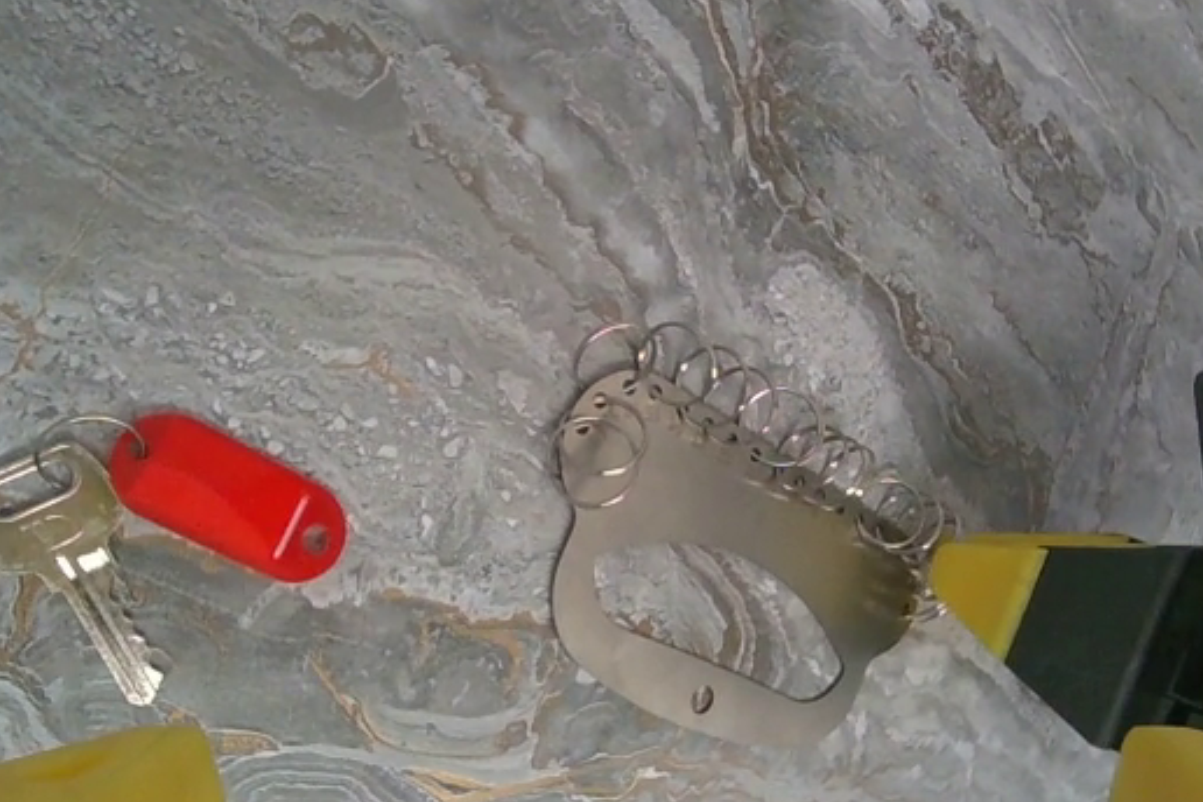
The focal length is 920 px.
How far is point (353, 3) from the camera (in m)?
0.200
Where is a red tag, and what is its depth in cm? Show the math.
Location: (231, 493)
Opposite edges: (116, 439), (339, 555)
Span in the image = √((339 - 116)² + (555 - 439)²) = 251 px
True span ≈ 4.9 cm
Depth = focal length · true span / span in the image = 920 · 4.9 / 251 = 18.0 cm
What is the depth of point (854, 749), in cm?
30.0
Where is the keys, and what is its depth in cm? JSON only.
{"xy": [64, 546], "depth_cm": 17.1}
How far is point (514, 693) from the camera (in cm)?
22.8
